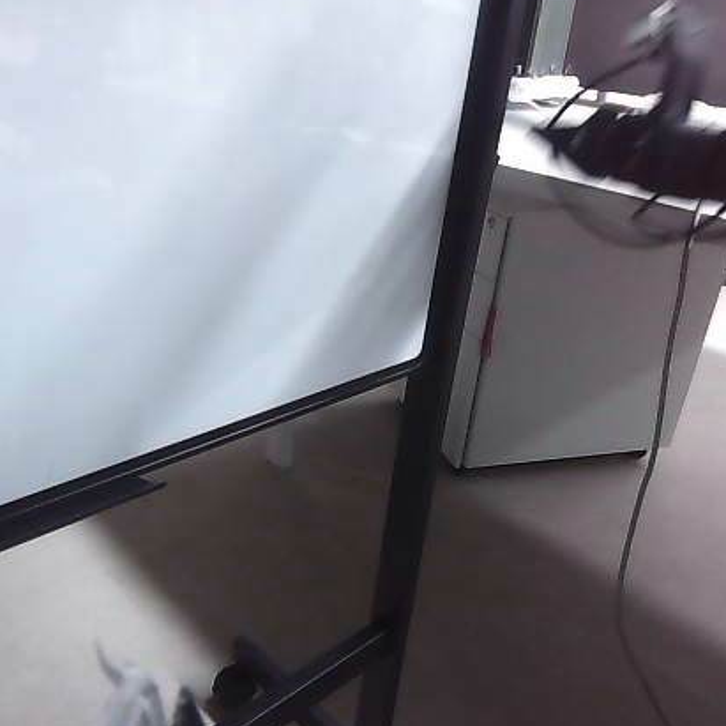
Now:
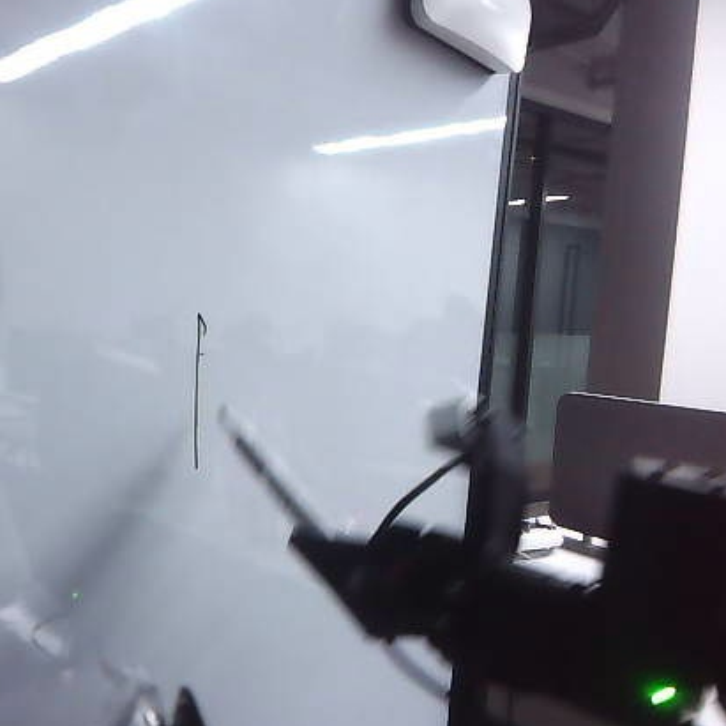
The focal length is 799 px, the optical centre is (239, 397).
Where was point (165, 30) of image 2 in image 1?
out of view
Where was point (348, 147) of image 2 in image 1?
out of view
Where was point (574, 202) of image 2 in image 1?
out of view
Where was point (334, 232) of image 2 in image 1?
out of view
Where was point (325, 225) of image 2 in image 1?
out of view
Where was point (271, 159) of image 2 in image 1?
out of view
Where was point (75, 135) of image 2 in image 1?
out of view
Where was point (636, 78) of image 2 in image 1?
out of view
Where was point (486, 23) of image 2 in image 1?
out of view
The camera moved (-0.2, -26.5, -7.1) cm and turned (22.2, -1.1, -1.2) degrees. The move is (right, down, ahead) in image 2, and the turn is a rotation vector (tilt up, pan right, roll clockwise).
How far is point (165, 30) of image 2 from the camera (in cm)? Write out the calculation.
Same point in image 1: out of view, so can't triangulate
Depth ≈ 47.4 cm
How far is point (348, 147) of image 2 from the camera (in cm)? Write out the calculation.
Same point in image 1: out of view, so can't triangulate
Depth ≈ 59.4 cm
